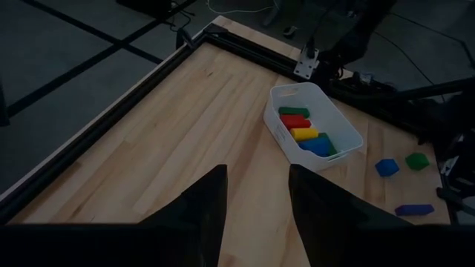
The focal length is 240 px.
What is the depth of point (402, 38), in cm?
348.8
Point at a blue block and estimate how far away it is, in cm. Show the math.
Pixel: (408, 210)
Opposite edges: (395, 210), (433, 209)
Apparent size = sqrt((433 - 395)^2 + (210 - 209)^2) = 38 px
Actual size: about 8.0 cm
Distance = focal length * actual size / apparent size = 240 * 8.0 / 38 = 50.5 cm
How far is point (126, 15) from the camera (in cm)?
229.6
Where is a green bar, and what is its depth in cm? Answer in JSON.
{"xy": [286, 110], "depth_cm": 59.1}
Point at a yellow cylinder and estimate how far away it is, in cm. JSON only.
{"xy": [302, 133], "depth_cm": 53.3}
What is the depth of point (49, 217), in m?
0.352
